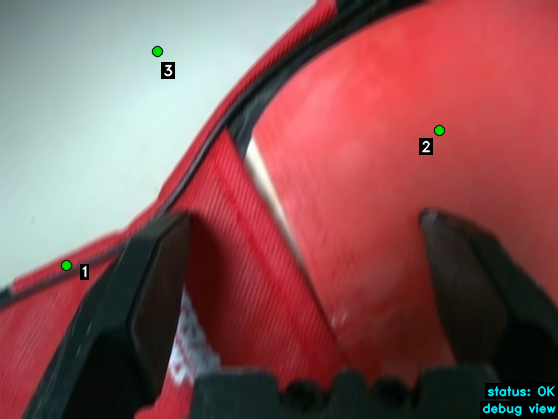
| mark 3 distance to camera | 14.4 cm |
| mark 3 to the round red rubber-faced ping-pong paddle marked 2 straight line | 10.2 cm |
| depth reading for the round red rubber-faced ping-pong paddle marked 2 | 12.1 cm |
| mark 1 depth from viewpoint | 13.1 cm |
